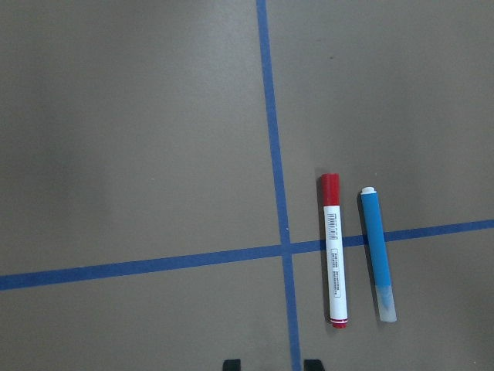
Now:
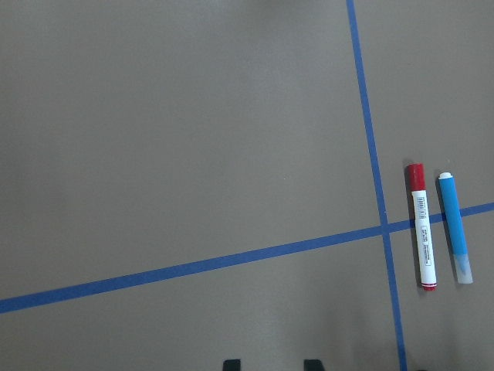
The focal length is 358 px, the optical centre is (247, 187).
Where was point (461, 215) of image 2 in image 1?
[386, 239]
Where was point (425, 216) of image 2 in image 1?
[337, 237]
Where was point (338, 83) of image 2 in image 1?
[237, 74]
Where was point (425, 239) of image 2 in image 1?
[335, 264]
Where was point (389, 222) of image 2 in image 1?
[292, 241]
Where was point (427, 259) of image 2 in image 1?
[336, 289]
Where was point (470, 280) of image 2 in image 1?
[393, 319]
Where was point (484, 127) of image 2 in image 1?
[422, 139]
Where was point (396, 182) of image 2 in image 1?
[304, 194]
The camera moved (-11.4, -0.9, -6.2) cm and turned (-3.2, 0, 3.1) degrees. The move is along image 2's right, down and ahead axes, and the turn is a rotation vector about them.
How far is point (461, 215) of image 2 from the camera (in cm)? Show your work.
In image 1: (386, 239)
Lens distortion: small
Without the rotation = (386, 239) rotated by (3.2, 0, -3.1) degrees = (387, 211)
Shift in x = 387 − 461 = -74 px
Pixels from centre = 387 − 247 = 140 px
Depth = (focal length × move right − pixels from centre × move ahead) ÷ shift = (358 × (-11.4) − 140 × (-6.2)) ÷ (-74) = (-4081.2 − (-868)) ÷ (-74) = -3213.2 ÷ (-74) = 43.4 cm
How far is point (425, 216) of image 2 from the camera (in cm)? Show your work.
In image 1: (337, 237)
Lens distortion: small
Without the rotation = (337, 237) rotated by (3.2, 0, -3.1) degrees = (338, 212)
Shift in x = 338 − 425 = -87 px
Pixels from centre = 338 − 247 = 91 px
Depth = (focal length × move right − pixels from centre × move ahead) ÷ shift = (358 × (-11.4) − 91 × (-6.2)) ÷ (-87) = (-4081.2 − (-564.2)) ÷ (-87) = -3517 ÷ (-87) = 40.4 cm
